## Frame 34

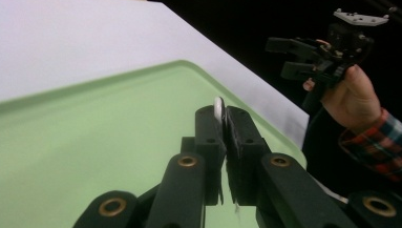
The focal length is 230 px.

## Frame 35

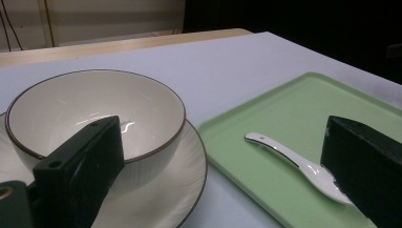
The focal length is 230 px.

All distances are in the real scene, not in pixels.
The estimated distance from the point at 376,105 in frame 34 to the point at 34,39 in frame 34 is 50.6 cm.
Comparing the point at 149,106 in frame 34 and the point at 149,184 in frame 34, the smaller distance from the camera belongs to the point at 149,184 in frame 34.
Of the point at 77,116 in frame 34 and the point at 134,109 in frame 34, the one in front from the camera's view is the point at 77,116 in frame 34.
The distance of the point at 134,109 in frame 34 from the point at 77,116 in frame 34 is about 6.4 cm.
